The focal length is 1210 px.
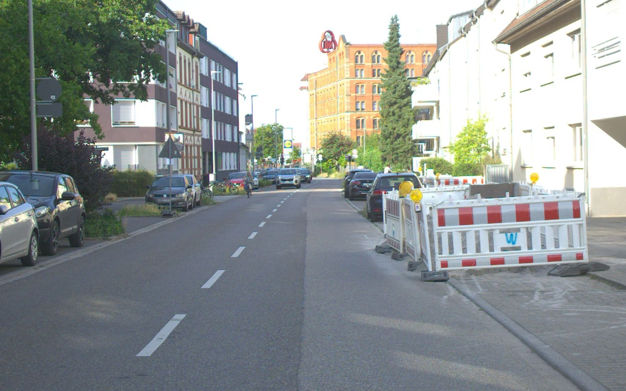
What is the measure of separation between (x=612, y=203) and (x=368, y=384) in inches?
1003

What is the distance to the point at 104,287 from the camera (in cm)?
1662

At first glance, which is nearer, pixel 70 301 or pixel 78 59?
pixel 70 301

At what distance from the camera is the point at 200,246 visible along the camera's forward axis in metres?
24.9

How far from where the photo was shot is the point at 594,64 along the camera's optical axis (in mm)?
34806

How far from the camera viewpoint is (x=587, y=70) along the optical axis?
119 ft

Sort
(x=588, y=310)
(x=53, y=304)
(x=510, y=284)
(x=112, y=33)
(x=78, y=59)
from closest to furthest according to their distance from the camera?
(x=588, y=310)
(x=53, y=304)
(x=510, y=284)
(x=78, y=59)
(x=112, y=33)

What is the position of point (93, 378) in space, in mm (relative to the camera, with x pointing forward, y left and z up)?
(9063, 1647, -1366)

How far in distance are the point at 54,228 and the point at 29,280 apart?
4764mm

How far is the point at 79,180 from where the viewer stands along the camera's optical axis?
25.1m

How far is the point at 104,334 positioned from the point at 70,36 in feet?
138

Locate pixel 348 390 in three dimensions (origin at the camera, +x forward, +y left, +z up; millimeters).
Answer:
(8663, -256, -1390)

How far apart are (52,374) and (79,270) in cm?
1017

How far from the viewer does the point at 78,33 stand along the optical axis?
198ft

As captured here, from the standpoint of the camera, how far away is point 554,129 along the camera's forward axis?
40637 mm

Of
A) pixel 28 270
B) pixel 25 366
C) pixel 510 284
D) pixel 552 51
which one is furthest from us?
pixel 552 51

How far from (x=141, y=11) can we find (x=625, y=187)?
34.0 metres

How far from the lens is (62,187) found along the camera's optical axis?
24715mm

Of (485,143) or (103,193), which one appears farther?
(485,143)

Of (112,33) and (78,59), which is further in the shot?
(112,33)

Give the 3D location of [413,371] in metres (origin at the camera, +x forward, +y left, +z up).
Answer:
(9.44, -0.79, -1.36)

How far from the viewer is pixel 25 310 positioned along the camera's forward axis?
1383 cm

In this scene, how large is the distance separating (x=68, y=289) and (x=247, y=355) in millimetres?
6673
